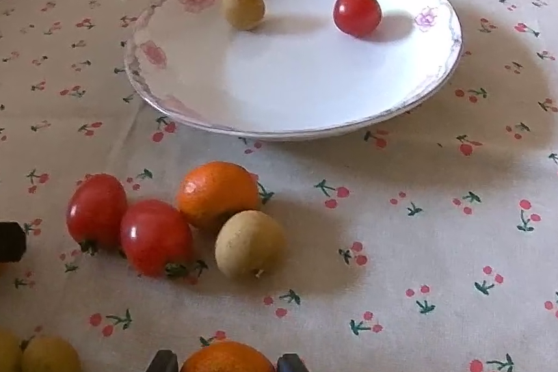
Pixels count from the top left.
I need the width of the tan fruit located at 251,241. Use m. Somewhere near 0.028 m.
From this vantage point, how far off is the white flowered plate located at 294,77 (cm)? Close to 25.7 cm.
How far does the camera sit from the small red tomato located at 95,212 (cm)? Somewhere near 21.2 cm.
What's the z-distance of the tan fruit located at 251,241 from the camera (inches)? Depth: 7.5 in.
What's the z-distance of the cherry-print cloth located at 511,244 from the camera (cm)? That's 19.0 cm.
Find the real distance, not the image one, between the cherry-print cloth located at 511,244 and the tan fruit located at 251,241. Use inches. Looks like 4.6 in.
